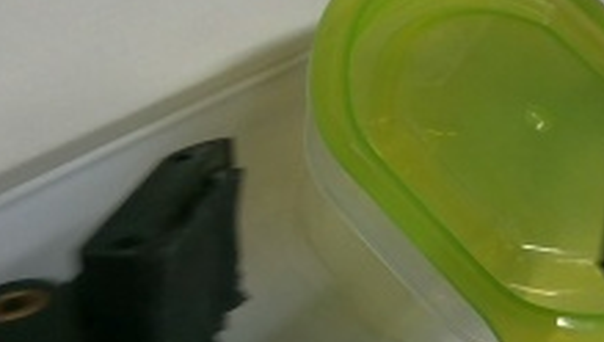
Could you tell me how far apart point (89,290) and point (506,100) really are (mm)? Around 101 millimetres.
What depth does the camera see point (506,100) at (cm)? About 13.5 centimetres.
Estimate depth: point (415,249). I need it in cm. Estimated at 10.3 centimetres.
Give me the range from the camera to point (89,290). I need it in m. 0.072 metres or so.
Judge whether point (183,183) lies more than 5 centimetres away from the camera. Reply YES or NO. YES.
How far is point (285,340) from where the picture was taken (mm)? Depth: 152 millimetres.
